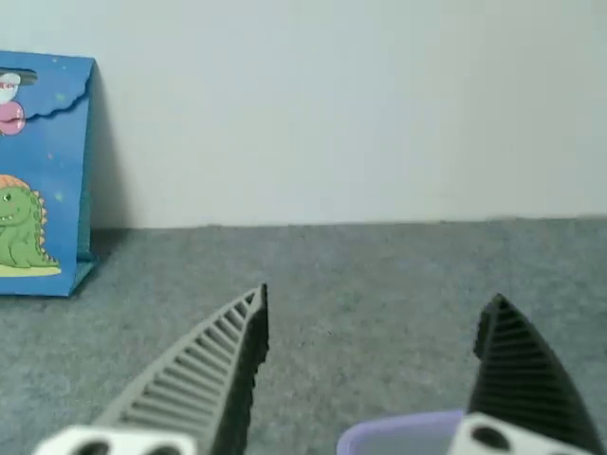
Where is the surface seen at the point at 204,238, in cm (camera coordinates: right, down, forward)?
(-12.7, 1.4, 56.0)

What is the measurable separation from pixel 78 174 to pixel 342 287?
311mm

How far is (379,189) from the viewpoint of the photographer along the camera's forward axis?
577mm

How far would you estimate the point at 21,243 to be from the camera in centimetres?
45.1

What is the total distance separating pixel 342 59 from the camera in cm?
49.9

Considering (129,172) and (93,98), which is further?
(129,172)

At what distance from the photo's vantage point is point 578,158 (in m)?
0.57

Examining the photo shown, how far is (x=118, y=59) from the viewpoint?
0.48m

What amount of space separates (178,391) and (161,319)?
366 mm

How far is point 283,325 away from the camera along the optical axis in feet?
1.39

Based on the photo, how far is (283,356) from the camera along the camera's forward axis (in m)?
0.39

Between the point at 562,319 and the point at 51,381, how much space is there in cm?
48.1

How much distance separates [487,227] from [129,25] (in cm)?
50.6

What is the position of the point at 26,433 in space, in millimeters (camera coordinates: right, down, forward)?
(-209, 156, 323)

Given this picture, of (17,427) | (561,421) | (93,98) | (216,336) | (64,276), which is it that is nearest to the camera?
(561,421)

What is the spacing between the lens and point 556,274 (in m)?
0.50

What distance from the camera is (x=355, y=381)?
366 mm

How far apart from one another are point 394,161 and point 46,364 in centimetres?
44.2

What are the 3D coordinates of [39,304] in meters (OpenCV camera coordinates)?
(-0.273, 0.080, 0.448)

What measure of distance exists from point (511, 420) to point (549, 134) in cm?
57.0

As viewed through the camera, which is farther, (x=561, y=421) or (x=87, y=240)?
(x=87, y=240)

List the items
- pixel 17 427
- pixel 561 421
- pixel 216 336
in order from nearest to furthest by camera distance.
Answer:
pixel 561 421
pixel 216 336
pixel 17 427

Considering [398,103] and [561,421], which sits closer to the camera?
[561,421]
